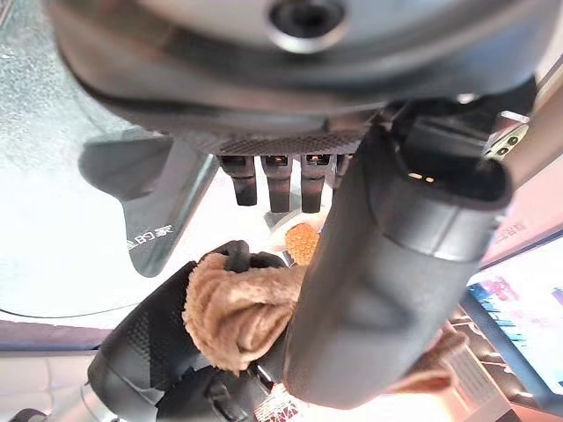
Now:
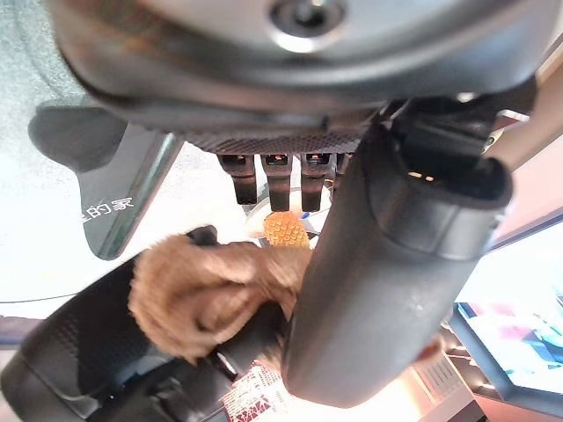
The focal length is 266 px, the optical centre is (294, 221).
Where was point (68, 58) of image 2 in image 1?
on the gripper
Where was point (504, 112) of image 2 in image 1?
on the gripper
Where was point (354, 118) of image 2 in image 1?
on the gripper
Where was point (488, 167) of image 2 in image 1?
on the gripper
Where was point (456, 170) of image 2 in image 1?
on the gripper
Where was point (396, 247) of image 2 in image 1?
on the gripper
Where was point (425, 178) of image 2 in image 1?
on the gripper
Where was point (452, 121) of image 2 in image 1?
on the gripper
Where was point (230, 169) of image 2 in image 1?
on the gripper
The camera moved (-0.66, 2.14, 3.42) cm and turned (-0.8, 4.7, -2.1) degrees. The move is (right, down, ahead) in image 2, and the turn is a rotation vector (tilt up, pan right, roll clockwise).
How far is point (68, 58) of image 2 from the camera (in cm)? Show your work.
Match in image 1: it moves with the camera, so can't triangulate
Depth ≈ 6.0 cm
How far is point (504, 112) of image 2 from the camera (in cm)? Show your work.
Match in image 1: it moves with the camera, so can't triangulate
Depth ≈ 5.7 cm
